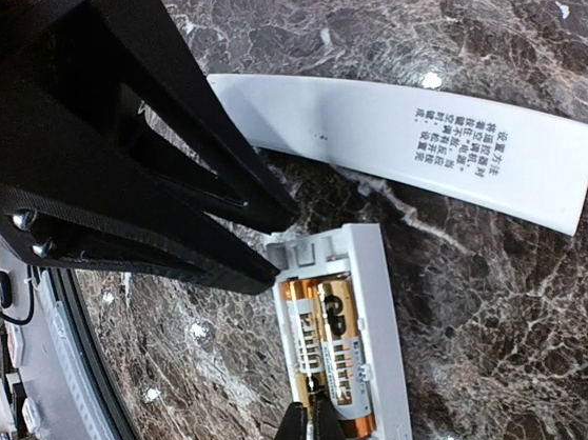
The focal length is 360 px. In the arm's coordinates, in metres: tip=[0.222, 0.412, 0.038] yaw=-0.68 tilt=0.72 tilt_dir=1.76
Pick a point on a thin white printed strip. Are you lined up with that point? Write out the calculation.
Thin white printed strip: pixel (516, 161)
Where the gripper would land if it went straight down: (352, 386)
Gap right in the picture ≈ 0.051 m
Gap up in the picture ≈ 0.071 m
Picture right, in the arm's axes = (cos(yaw), sin(yaw)) = (cos(-0.68), sin(-0.68)) = (0.778, -0.629)
Picture up, in the arm's axes = (-sin(yaw), cos(yaw)) = (0.629, 0.778)
Move = gap right × picture right + gap up × picture up = 0.051 × (0.778, -0.629) + 0.071 × (0.629, 0.778) = (0.084, 0.023) m
Goal = tip + move = (0.222, 0.412) + (0.084, 0.023) = (0.306, 0.435) m
Length of the move = √(0.084² + 0.023²) = 0.087 m
Lined up (within 0.02 m)? 0.087 ≥ 0.02, so no
